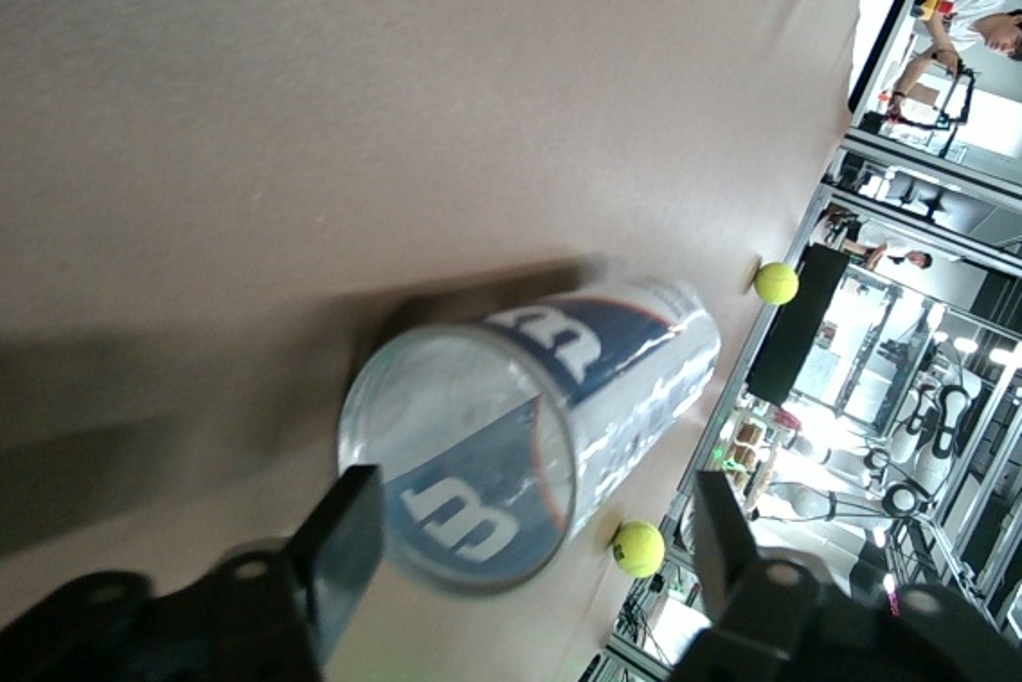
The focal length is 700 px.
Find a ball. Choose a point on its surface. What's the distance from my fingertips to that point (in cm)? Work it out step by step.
Where the fingertips would meet: at (537, 521), depth ≈ 16.4 cm
Ball: at (637, 542), depth ≈ 87.4 cm
Ahead = object depth - fingertip depth = 87.4 - 16.4 = 71.0 cm
Right of the fingertips ≈ 8.1 cm
Down from the fingertips ≈ 29.5 cm
Straight-line distance = √(ahead² + right² + down²) = √(71.0² + 8.1² + 29.5²) = 77.3 cm
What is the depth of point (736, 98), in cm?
48.9
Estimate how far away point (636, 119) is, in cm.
32.6
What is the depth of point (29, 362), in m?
0.114
